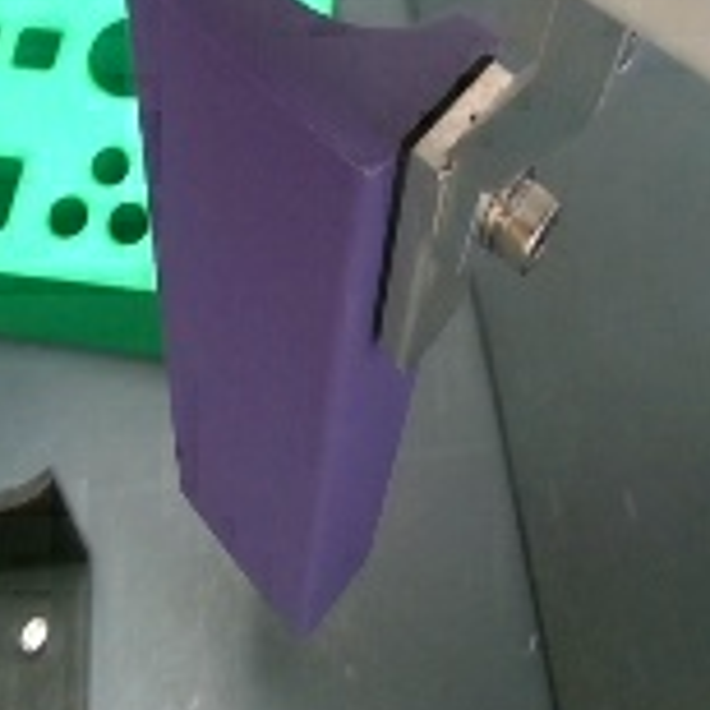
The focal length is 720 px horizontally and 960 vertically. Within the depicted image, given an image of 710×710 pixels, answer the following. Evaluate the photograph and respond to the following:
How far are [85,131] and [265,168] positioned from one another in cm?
28.9

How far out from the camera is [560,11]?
0.098m

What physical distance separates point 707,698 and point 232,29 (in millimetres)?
265

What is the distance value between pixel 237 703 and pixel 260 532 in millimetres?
137

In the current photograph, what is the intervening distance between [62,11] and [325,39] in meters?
0.353

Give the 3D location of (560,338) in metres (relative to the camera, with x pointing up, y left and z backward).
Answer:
(0.006, -0.098, -0.364)

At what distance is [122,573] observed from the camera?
33.3 centimetres

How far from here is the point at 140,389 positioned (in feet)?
1.217

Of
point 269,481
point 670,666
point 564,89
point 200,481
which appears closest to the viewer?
point 564,89

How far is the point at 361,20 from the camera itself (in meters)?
0.495

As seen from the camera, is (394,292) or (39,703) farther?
(39,703)

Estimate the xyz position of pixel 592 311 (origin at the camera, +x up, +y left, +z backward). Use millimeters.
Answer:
(16, -110, -356)

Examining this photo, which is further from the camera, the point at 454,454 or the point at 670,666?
the point at 454,454

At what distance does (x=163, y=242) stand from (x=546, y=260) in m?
0.259

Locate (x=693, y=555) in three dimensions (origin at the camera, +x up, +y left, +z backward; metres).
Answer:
(-0.059, -0.131, -0.302)

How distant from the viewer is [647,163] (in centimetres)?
35.3

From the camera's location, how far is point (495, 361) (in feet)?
1.272

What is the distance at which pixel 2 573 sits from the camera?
0.318 metres

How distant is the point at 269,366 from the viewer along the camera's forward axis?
15.4 cm

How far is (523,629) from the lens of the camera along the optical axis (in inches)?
13.55

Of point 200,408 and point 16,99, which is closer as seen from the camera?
point 200,408

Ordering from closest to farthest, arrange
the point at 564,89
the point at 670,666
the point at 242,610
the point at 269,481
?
the point at 564,89 → the point at 269,481 → the point at 670,666 → the point at 242,610
